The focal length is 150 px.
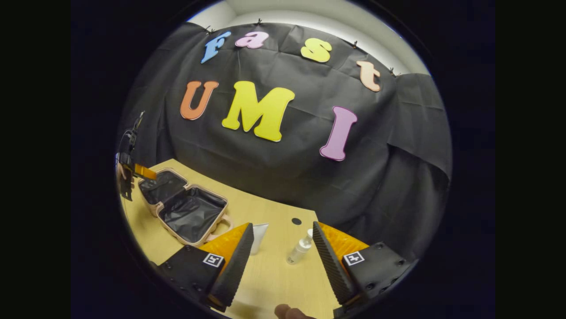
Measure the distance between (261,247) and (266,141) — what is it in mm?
574

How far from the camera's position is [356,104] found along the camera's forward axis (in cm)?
67.7

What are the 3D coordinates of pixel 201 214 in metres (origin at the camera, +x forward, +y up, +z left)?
(0.480, -0.247, 0.351)

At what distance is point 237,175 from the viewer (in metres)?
0.798

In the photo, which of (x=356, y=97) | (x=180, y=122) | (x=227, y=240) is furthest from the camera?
(x=180, y=122)

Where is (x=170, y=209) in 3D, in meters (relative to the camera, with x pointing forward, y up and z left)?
(0.408, -0.223, 0.474)

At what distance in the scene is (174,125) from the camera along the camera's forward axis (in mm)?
782

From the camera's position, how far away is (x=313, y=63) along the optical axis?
633 millimetres

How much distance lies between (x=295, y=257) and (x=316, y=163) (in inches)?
21.47

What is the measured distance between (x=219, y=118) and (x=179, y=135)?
0.396m

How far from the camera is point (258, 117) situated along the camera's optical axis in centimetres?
71.3

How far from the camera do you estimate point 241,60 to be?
2.123 feet

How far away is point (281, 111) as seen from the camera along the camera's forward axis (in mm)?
692

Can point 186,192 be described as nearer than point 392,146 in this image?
Yes

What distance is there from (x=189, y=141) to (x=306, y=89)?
844mm

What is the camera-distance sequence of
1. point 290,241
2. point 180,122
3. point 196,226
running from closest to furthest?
1. point 196,226
2. point 290,241
3. point 180,122

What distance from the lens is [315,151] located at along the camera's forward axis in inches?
28.99

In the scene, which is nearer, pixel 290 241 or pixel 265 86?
pixel 290 241

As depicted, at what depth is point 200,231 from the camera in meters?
0.383

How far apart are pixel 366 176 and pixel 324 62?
0.855 meters

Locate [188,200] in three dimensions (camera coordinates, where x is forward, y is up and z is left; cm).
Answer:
(53.1, -20.2, 45.9)

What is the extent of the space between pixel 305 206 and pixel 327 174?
27.1 cm

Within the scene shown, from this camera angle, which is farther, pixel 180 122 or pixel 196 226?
pixel 180 122
